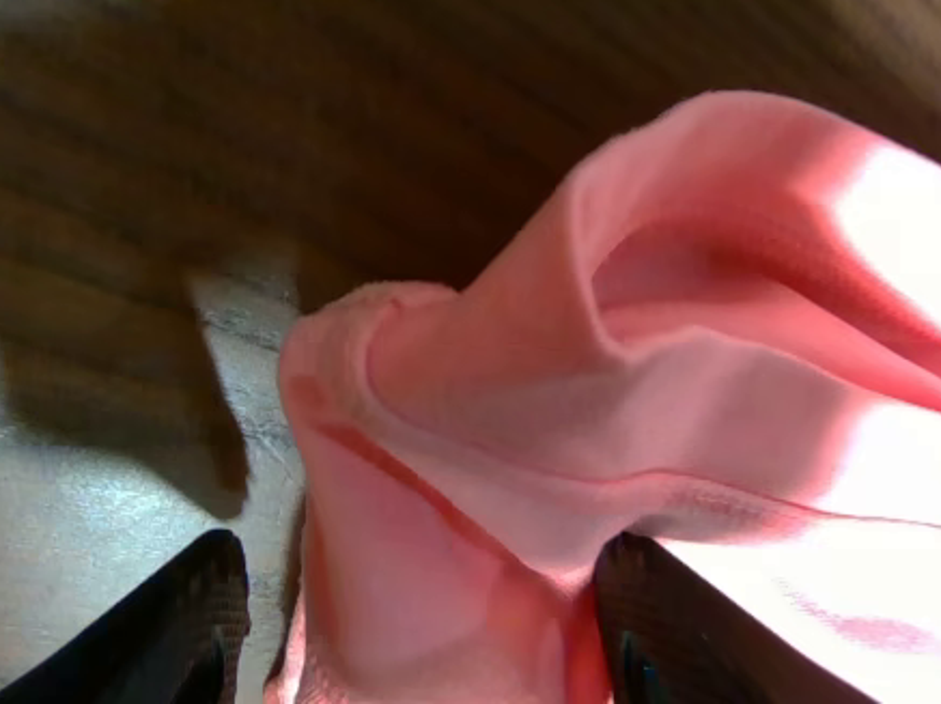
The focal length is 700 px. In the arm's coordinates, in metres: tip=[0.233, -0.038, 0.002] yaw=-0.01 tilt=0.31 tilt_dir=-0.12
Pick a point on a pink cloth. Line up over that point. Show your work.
Pink cloth: pixel (765, 362)
Where the gripper would land: (415, 564)
Error right in the image ≈ 0.050 m
Error up in the image ≈ 0.023 m
Image right, in the arm's axes = (cos(yaw), sin(yaw)) = (cos(-0.01), sin(-0.01)) = (1.000, -0.010)
Image up, in the arm's axes = (-sin(yaw), cos(yaw)) = (0.010, 1.000)
Move = error right * image right + error up * image up = 0.050 * (1.000, -0.010) + 0.023 * (0.010, 1.000) = (0.050, 0.022) m
Goal = tip + move = (0.233, -0.038) + (0.050, 0.022) = (0.283, -0.016) m
Length of the move = sqrt(0.050^2 + 0.022^2) = 0.055 m
Lined up before the move (within 0.02 m)? 0.055 >= 0.02, so no
